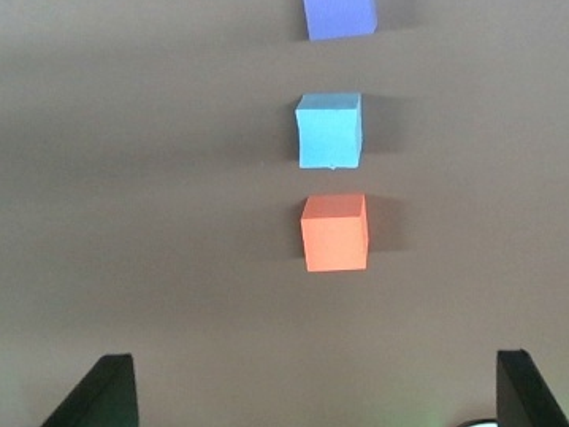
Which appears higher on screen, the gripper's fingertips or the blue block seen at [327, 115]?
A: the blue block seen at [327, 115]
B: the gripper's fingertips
A
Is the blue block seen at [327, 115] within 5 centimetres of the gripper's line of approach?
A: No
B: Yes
B
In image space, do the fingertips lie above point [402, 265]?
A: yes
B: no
B
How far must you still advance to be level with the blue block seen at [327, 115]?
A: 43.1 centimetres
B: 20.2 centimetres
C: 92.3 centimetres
A
